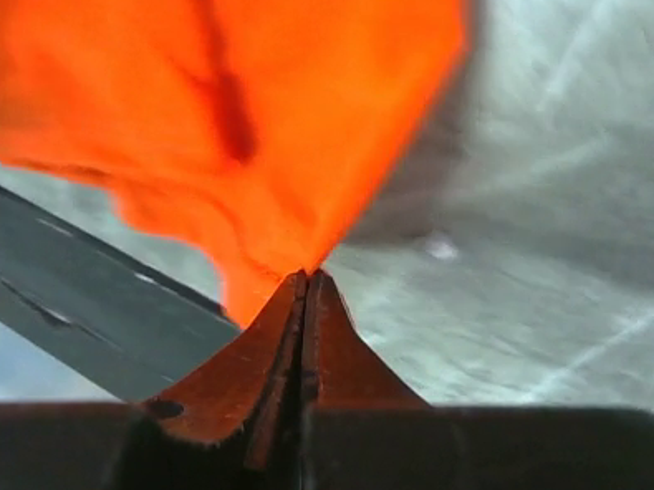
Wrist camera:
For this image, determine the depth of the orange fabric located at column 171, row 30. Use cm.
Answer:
Roughly 15.9 cm
